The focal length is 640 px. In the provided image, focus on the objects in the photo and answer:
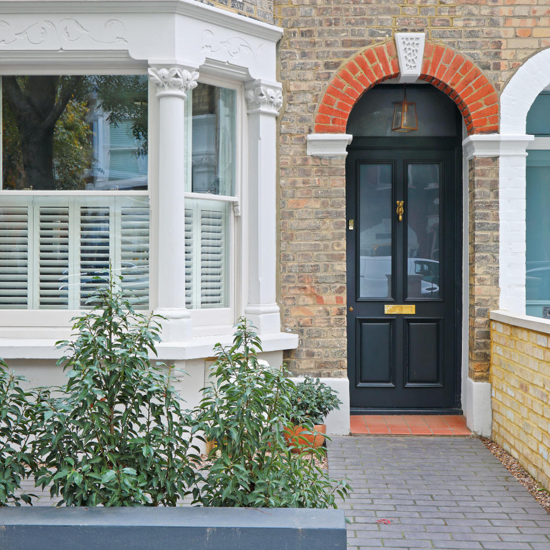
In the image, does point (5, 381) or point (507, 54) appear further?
point (507, 54)

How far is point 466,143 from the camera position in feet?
20.0

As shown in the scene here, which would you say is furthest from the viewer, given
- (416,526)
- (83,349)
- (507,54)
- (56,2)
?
(507,54)

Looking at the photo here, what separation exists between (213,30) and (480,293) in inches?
131

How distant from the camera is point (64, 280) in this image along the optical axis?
208 inches

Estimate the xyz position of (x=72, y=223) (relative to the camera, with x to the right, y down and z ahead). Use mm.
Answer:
(-1656, -424, 5264)

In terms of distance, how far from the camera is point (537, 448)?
4722 mm

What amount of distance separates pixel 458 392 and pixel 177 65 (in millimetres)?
4126

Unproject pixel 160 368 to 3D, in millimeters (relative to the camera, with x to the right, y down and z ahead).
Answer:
(-525, 427, 2937)

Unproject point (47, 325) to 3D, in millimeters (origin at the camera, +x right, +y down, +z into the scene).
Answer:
(-1852, 412, 5229)

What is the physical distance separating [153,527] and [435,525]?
2.17 meters

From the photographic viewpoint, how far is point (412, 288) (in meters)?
6.56

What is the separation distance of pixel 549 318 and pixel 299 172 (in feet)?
9.38

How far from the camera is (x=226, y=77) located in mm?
5693

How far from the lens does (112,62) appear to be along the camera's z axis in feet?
17.2

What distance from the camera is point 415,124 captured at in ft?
21.1

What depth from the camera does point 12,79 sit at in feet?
17.2

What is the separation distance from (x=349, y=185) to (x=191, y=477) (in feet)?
14.2

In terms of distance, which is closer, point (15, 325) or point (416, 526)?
point (416, 526)

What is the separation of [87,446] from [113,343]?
50 cm

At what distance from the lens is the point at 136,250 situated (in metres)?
5.33

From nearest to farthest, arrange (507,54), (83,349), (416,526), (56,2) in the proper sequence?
1. (83,349)
2. (416,526)
3. (56,2)
4. (507,54)

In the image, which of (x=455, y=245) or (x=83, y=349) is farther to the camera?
(x=455, y=245)
